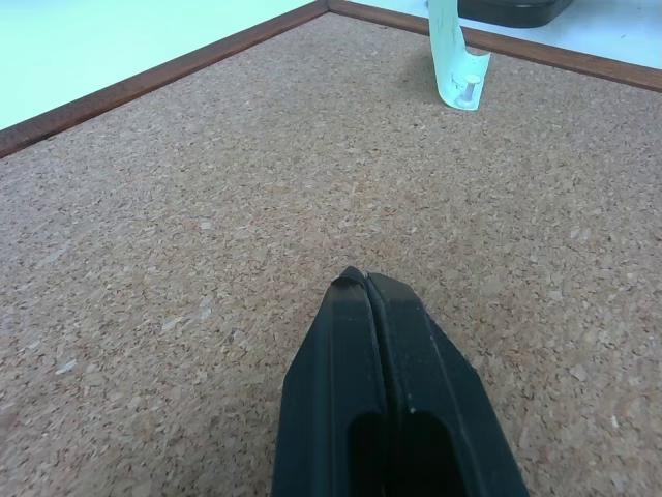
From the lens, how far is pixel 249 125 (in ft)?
0.540

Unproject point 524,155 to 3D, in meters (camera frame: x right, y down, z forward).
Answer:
(0.071, -0.036, 0.145)

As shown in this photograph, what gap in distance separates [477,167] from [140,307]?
118 millimetres

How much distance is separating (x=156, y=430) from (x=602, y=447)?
93mm

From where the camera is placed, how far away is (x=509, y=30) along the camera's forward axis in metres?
0.263

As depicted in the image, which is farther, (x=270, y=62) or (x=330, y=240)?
(x=270, y=62)

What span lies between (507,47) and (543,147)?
0.301 feet

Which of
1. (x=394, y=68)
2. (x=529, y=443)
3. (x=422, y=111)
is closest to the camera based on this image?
(x=529, y=443)

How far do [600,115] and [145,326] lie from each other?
0.186 metres

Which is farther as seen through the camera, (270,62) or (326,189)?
(270,62)

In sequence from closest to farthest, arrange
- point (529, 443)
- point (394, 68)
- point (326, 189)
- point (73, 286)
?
point (529, 443), point (73, 286), point (326, 189), point (394, 68)

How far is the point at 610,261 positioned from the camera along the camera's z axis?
112 mm

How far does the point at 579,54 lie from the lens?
196 millimetres

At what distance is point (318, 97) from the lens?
179mm

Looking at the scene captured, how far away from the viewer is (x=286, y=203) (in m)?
0.132

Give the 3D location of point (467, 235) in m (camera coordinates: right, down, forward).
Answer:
(0.041, -0.006, 0.120)

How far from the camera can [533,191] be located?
0.132 metres

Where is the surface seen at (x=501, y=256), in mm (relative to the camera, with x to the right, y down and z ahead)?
(49, 0, 114)

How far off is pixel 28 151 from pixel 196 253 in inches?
3.91

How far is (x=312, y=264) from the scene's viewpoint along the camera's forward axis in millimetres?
114

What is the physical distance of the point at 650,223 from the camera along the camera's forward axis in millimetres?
121

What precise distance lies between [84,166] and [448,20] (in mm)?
162

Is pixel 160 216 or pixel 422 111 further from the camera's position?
pixel 422 111
